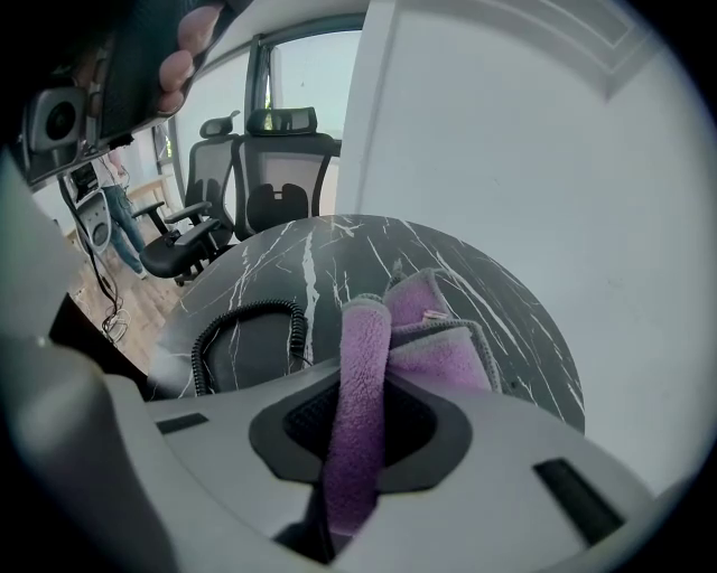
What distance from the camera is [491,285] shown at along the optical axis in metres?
0.35

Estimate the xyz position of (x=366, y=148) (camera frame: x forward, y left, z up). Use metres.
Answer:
(0.610, -0.018, 0.587)

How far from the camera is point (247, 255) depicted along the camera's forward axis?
0.30 meters

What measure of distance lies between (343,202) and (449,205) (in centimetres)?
49.6

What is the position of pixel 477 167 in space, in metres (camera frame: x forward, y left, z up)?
(0.521, -0.463, 0.474)

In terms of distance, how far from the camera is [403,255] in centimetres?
38.0

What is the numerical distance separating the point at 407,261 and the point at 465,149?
586mm

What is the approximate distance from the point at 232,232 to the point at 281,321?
1031 mm

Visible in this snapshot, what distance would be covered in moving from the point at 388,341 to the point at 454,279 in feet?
1.04

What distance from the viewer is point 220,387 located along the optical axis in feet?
0.44

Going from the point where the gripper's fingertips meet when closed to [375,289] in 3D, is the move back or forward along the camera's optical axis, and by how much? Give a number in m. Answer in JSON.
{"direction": "forward", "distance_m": 0.181}

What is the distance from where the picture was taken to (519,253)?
2.080ft

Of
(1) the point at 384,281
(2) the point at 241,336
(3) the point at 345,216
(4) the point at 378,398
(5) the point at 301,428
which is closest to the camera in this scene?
(5) the point at 301,428

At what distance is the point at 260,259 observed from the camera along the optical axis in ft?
0.97

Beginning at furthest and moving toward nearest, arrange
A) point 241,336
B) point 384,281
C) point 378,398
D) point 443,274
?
point 443,274
point 384,281
point 241,336
point 378,398

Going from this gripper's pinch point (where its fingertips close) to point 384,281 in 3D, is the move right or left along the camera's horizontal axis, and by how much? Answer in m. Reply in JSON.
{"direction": "right", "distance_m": 0.048}

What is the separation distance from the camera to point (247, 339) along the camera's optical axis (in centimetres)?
18.4

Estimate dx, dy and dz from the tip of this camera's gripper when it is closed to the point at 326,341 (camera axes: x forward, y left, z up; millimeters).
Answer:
(98, 38, -19)

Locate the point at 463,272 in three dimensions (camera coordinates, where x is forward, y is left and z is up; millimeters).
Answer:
(374, -243, 30)

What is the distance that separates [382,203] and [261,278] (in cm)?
67.3

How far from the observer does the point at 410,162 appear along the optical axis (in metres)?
0.61

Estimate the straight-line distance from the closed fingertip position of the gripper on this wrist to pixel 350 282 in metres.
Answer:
0.19

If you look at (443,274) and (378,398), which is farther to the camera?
(443,274)

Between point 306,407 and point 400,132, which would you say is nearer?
point 306,407

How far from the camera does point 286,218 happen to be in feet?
2.66

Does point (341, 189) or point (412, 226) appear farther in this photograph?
point (341, 189)

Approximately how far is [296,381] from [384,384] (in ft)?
0.16
